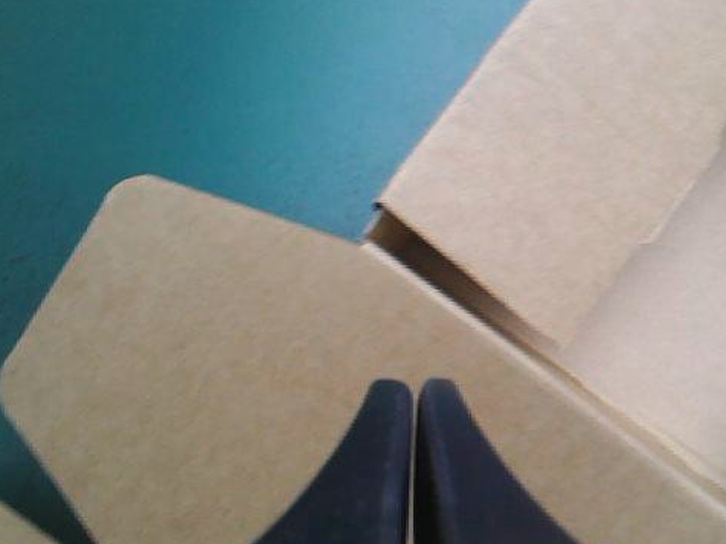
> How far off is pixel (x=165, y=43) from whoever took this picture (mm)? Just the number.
430
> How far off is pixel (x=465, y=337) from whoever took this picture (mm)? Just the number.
267
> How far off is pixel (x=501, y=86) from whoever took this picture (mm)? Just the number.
269
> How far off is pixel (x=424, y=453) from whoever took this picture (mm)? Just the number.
98
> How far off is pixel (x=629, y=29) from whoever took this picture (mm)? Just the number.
273
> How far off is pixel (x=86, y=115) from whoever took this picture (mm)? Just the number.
425
